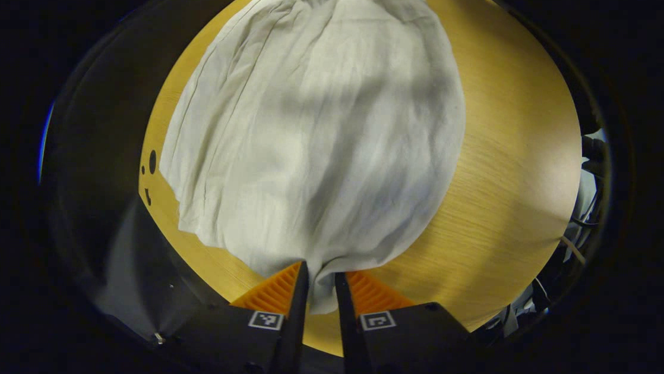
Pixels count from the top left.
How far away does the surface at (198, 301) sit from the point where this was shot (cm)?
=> About 38.0 centimeters
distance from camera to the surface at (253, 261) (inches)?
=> About 6.6 inches
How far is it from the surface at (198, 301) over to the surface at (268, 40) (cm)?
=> About 73.8 centimeters
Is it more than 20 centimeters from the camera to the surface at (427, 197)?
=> No
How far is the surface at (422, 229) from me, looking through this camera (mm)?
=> About 124 millimeters
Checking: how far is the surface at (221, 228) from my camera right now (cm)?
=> About 17.1 centimeters
